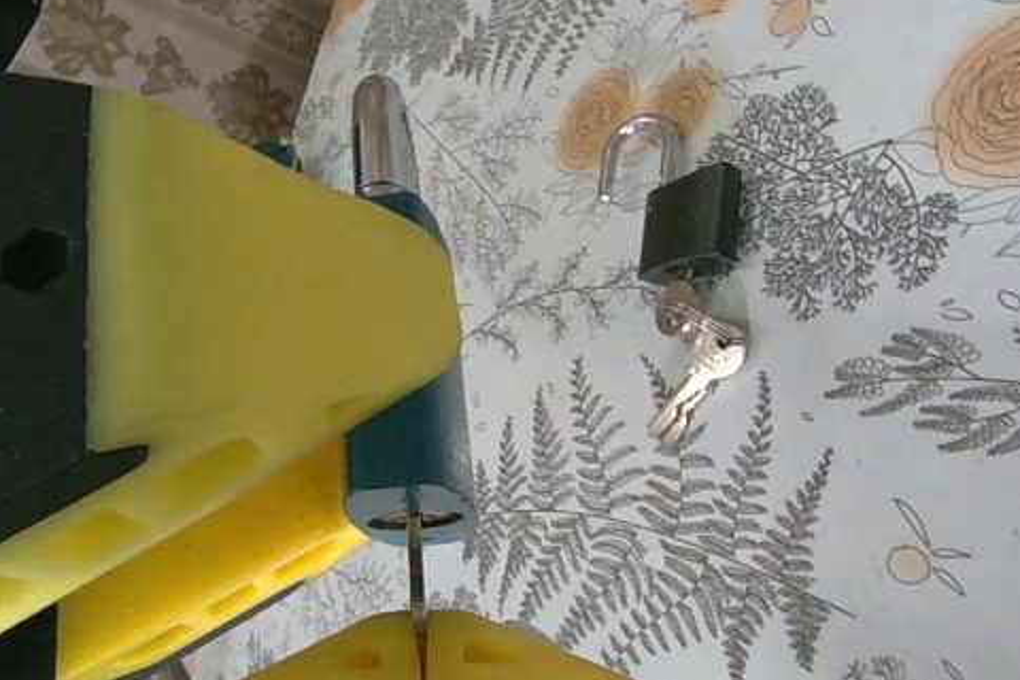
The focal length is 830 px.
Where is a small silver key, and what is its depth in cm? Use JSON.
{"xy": [719, 351], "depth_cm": 22.5}
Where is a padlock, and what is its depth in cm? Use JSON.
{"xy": [691, 224], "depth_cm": 23.2}
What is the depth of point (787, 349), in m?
0.21
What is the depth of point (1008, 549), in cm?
15.6
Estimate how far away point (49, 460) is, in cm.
6.2
